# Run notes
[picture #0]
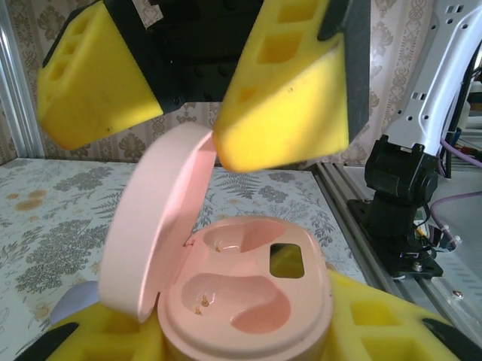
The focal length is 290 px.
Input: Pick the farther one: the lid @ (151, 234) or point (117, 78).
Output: point (117, 78)
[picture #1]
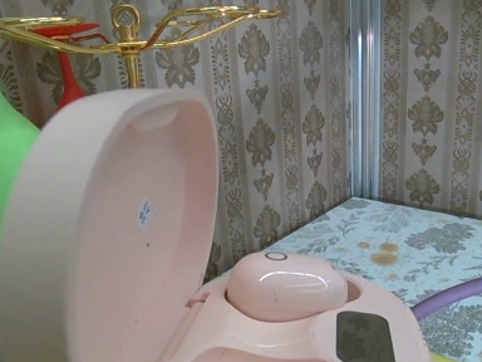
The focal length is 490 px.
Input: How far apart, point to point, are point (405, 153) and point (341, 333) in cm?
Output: roughly 89.3 cm
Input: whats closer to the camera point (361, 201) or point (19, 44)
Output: point (19, 44)
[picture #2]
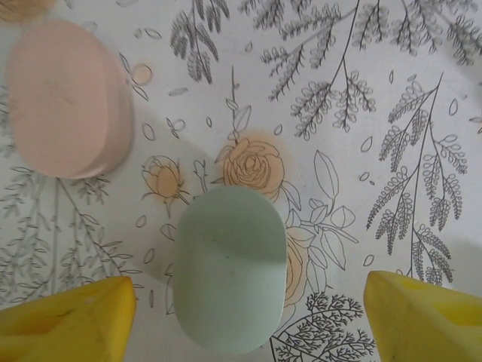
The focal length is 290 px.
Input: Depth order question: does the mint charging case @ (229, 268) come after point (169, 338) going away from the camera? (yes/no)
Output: no
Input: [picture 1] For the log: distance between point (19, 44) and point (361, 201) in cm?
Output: roughly 64.2 cm
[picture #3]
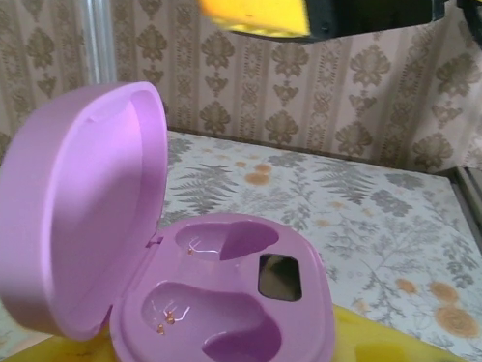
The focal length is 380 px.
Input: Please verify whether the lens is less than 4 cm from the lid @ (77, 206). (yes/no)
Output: no
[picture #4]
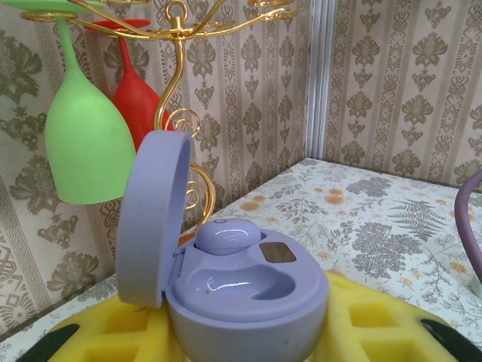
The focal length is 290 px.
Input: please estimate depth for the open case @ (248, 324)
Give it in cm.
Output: roughly 5.5 cm
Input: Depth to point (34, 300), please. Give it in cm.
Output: roughly 37.2 cm
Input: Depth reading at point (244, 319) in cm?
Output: roughly 5.5 cm
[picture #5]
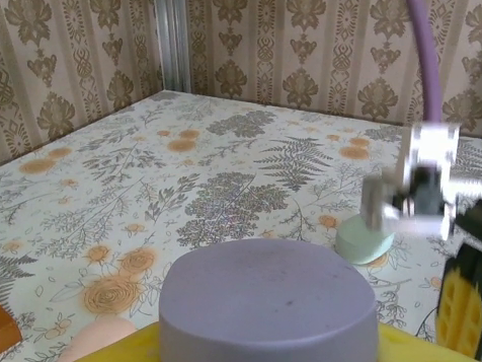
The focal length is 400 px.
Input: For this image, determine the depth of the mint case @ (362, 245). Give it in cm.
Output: roughly 32.7 cm
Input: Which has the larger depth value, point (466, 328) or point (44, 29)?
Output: point (44, 29)
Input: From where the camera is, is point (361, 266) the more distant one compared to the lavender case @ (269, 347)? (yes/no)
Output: yes
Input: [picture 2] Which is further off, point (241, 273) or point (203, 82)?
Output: point (203, 82)
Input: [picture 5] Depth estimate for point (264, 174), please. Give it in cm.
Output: roughly 48.3 cm
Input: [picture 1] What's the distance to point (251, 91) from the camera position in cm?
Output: roughly 71.6 cm
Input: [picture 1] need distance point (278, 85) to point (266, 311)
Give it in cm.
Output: roughly 70.3 cm
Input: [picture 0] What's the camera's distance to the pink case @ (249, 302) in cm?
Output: roughly 6.0 cm
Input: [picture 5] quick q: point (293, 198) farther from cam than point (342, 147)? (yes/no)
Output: no
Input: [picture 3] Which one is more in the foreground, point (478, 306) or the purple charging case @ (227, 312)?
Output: the purple charging case @ (227, 312)
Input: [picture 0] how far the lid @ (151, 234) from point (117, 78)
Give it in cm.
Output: roughly 10.6 cm
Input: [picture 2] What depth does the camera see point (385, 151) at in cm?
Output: roughly 12.0 cm
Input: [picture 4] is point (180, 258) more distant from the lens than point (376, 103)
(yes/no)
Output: no
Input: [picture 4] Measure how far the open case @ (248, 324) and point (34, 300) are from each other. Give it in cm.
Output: roughly 43.4 cm
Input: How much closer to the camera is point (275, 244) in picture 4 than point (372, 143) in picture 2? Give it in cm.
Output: 3.2 cm
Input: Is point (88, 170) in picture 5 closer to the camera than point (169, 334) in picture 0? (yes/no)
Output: no
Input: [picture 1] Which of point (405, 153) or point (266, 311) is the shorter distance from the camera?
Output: point (266, 311)
